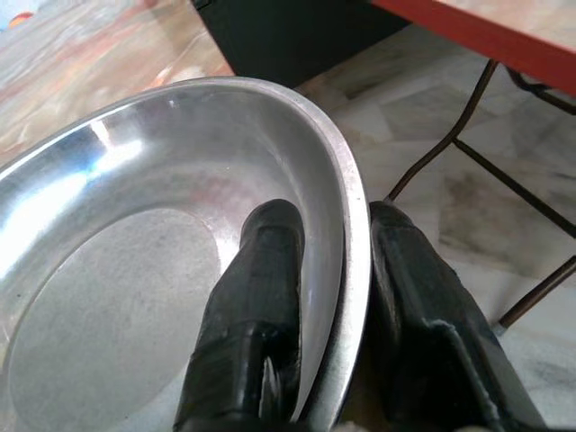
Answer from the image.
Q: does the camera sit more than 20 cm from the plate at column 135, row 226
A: nope
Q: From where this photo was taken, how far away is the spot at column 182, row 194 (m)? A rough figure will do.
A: approx. 0.16 m
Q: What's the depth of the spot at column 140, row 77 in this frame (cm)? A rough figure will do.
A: approx. 31 cm
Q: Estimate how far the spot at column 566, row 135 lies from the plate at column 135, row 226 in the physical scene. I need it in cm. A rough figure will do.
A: approx. 106 cm
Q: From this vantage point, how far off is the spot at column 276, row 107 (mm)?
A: approx. 127 mm
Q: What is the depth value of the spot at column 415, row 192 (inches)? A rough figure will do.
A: approx. 37 in
